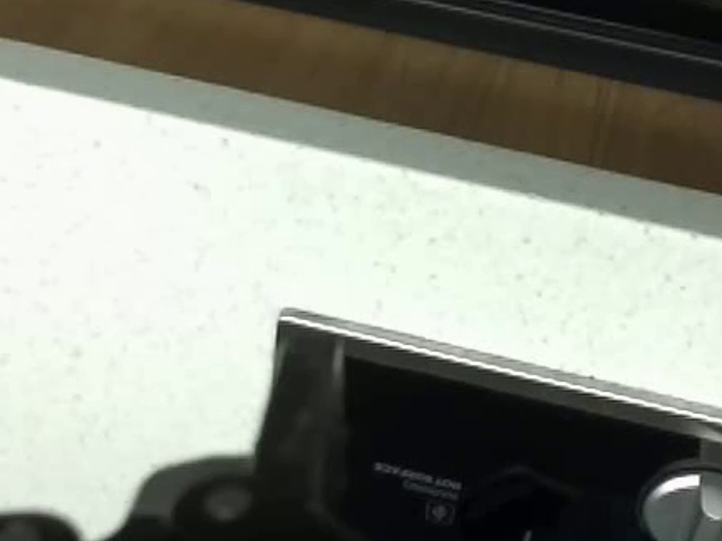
What's the z-distance of point 76,293 from the camera? Around 47.9 cm.
What is the depth value of point 29,337? Around 49.8 cm.
depth from camera for point 178,334 Around 47.7 cm.
What distance separates point 211,250 from the camera? Around 45.0 cm.
Distance of point 76,293 relative to point 352,367? Around 11.1 cm.
Let me know the depth of point 600,404. Around 44.1 cm.
How far is point 352,367 from me, looking through this camera? Around 46.0 cm.
